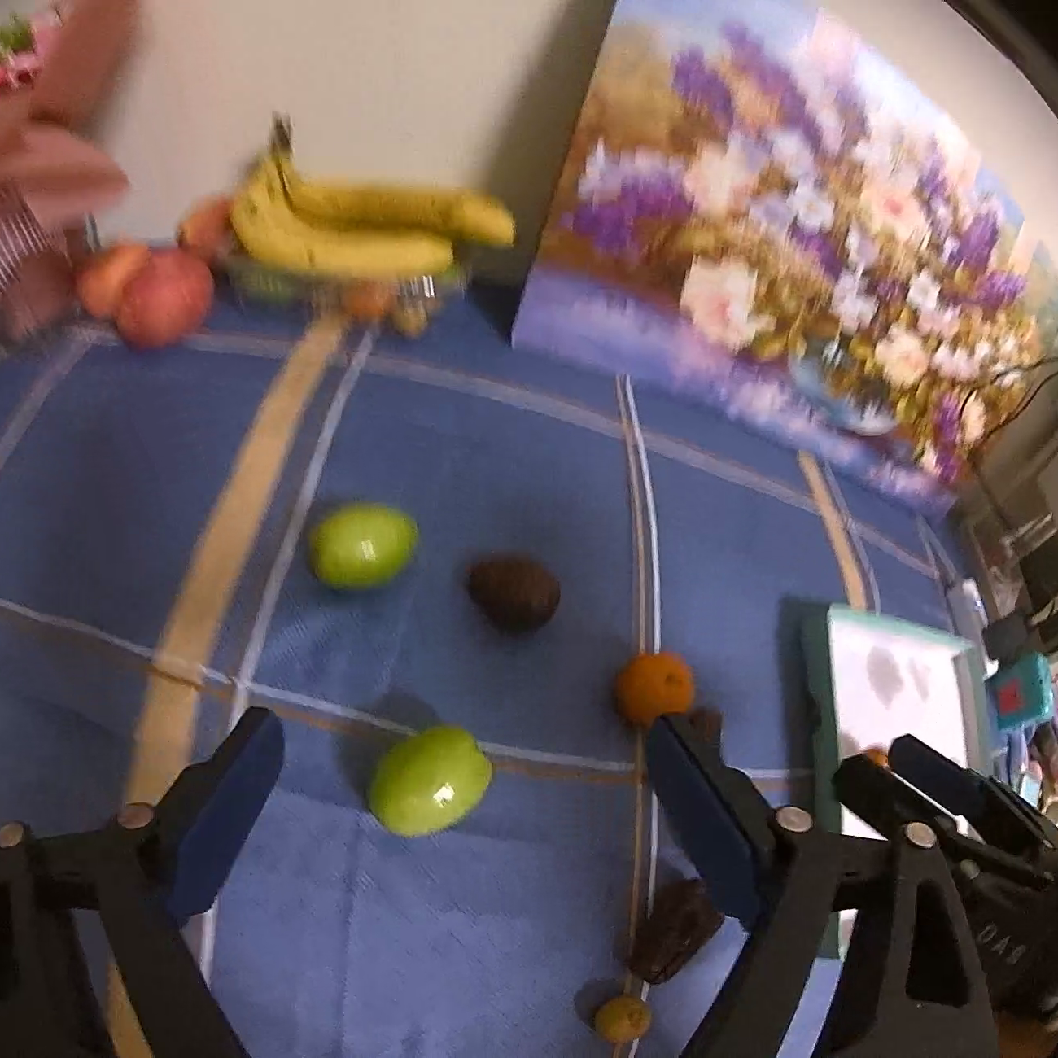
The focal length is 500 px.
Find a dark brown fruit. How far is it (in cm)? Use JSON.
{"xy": [515, 592], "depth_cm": 22.9}
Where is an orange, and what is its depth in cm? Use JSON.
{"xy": [653, 686], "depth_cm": 21.5}
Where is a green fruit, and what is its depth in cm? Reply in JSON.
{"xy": [430, 780], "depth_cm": 17.4}
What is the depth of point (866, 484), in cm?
39.9
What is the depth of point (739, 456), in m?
0.355
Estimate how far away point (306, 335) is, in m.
0.319
